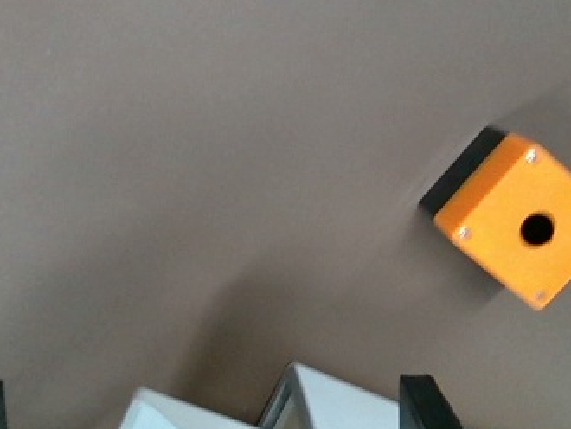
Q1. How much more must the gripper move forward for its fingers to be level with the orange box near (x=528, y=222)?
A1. 9.1 inches

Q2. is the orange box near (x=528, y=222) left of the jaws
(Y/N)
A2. N

